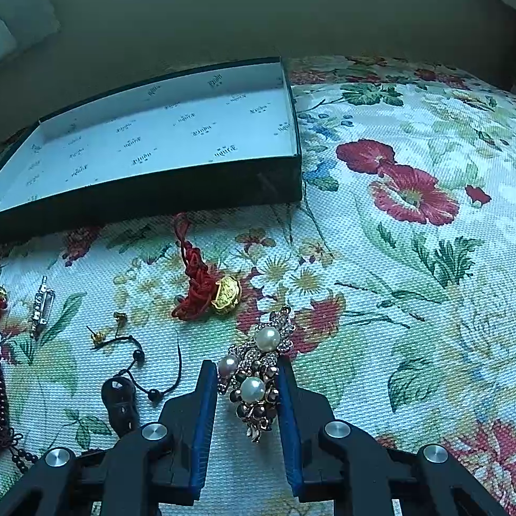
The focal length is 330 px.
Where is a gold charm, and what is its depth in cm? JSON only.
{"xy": [229, 291], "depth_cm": 16.1}
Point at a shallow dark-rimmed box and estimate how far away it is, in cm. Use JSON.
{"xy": [211, 137], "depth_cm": 25.6}
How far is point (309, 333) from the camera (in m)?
0.148
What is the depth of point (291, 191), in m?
0.189
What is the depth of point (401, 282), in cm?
15.4
